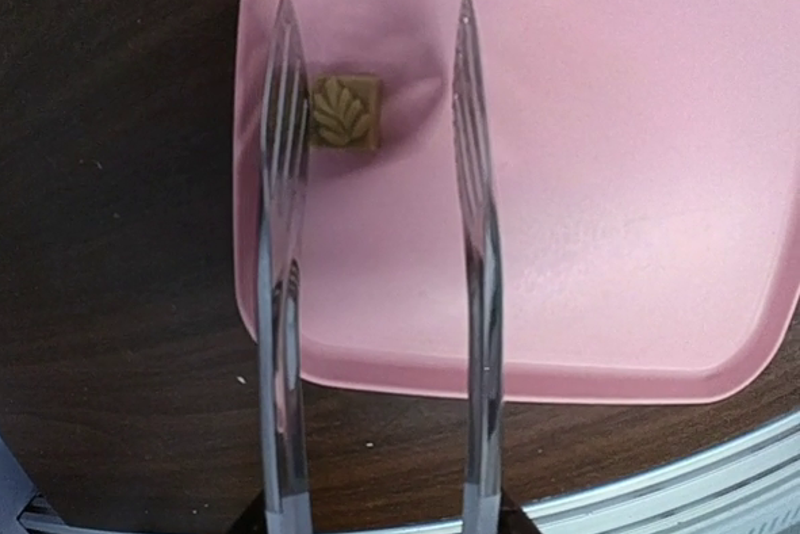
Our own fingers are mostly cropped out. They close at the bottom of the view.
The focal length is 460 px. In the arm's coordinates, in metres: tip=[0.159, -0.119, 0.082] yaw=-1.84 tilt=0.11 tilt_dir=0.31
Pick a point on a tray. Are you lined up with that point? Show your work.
Tray: pixel (611, 205)
Where the gripper would land: (395, 351)
Offset right in the image: about 0.073 m
Offset up in the image: about 0.056 m
Image right, in the arm's axes = (cos(yaw), sin(yaw)) = (cos(-1.84), sin(-1.84)) = (-0.266, -0.964)
Image up, in the arm's axes = (-sin(yaw), cos(yaw)) = (0.964, -0.266)
Move = offset right * image right + offset up * image up = 0.073 * (-0.266, -0.964) + 0.056 * (0.964, -0.266) = (0.035, -0.085) m
Target = tip + move = (0.159, -0.119) + (0.035, -0.085) = (0.194, -0.204) m
Distance to move = sqrt(0.035^2 + (-0.085)^2) = 0.092 m
Lined up (within 0.02 m)? 0.092 >= 0.02, so no
